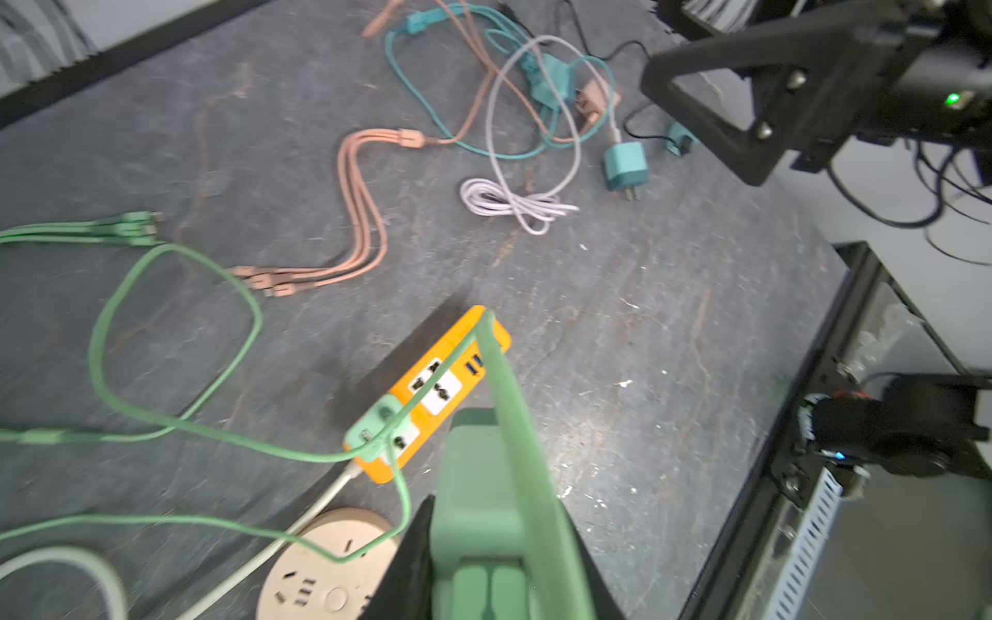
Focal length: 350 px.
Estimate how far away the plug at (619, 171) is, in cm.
39.0
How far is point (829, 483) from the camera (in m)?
0.444
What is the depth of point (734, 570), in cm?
38.2
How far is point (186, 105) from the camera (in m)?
0.303
